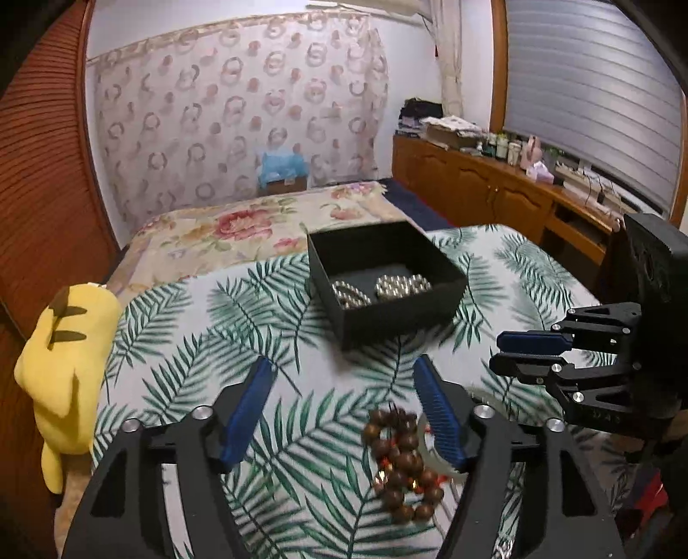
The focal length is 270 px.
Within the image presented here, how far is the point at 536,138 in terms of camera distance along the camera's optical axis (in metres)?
1.07

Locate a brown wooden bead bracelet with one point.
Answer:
(401, 464)

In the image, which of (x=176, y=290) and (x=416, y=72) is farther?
(x=416, y=72)

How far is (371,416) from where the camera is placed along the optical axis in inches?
7.22

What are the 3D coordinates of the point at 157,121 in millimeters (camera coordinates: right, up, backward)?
(-1339, 1232, -1232)

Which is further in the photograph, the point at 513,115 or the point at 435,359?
the point at 513,115

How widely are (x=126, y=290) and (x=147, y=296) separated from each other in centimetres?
53.0

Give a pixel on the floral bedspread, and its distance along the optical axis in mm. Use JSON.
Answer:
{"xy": [241, 228], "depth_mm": 1052}

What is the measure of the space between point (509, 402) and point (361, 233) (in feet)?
0.79

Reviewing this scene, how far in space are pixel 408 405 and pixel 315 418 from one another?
75 mm

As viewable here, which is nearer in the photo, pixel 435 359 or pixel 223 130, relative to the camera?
pixel 435 359

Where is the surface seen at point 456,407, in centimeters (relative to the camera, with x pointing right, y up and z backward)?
(3.9, -3.9, -7.9)

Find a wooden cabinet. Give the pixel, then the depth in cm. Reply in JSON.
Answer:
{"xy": [495, 194], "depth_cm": 127.2}

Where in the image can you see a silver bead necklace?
[379,290]

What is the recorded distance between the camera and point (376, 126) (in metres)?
1.89

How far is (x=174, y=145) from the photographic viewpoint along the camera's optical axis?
1.41 m

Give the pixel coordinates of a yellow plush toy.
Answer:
(64, 369)

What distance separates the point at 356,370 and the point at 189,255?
92.2cm

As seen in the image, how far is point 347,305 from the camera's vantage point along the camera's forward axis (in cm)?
27.8

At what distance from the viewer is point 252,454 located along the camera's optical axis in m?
0.16

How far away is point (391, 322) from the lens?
228 mm

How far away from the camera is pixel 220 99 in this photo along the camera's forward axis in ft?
4.47

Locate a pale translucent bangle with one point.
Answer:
[430, 452]
